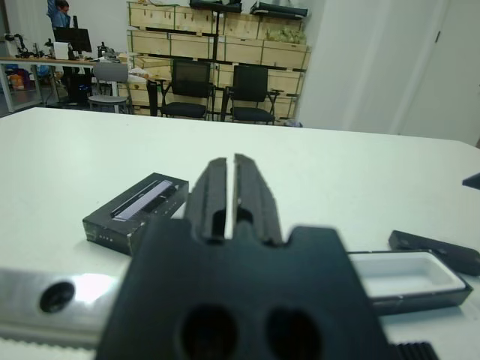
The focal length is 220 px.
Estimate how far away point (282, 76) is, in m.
2.116
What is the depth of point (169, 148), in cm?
44.7
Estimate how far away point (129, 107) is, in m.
2.078
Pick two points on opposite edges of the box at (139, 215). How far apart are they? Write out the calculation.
Actual span: about 11.5 cm
Edge pixels: (98, 243), (188, 184)
Apparent span = sqrt((188 - 98)^2 + (243 - 184)^2) = 108 px
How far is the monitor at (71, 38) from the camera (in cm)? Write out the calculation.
Actual span: about 38.9 cm
Edge pixels: (55, 37), (89, 40)
Apparent span = sqrt((89 - 55)^2 + (40 - 37)^2) = 34 px
Depth = focal length * actual span / apparent span = 220 * 38.9 / 34 = 251.7 cm
